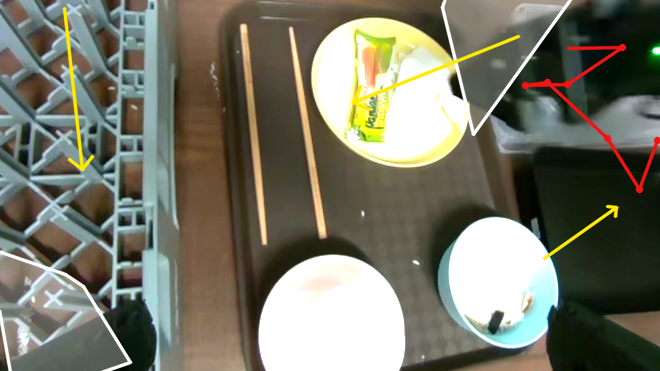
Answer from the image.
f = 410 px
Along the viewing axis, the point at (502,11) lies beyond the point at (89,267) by 21.5 centimeters.
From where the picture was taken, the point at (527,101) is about 23.3 centimeters away.
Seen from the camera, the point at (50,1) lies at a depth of 40.4 centimeters.
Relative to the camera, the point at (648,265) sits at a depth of 47.9 centimeters.
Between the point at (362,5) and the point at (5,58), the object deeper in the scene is the point at (362,5).
